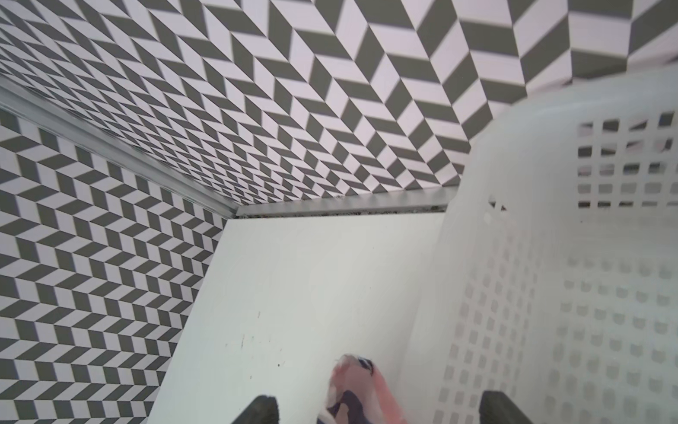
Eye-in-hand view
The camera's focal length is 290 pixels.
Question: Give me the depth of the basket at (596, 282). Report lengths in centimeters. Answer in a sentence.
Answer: Along the camera's viewing axis, the basket at (596, 282) is 18.9 cm out.

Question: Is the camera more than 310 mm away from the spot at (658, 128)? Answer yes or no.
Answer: No.

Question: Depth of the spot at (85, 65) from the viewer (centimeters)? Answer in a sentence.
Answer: The spot at (85, 65) appears at a camera distance of 31.7 cm.

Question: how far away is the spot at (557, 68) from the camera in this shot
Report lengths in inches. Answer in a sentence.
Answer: Seen from the camera, the spot at (557, 68) lies at a depth of 6.3 in.

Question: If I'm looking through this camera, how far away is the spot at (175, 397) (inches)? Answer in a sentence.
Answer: The spot at (175, 397) appears at a camera distance of 17.1 in.

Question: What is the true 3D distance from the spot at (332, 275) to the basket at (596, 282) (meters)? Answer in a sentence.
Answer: The vector from the spot at (332, 275) to the basket at (596, 282) has a length of 0.237 m.

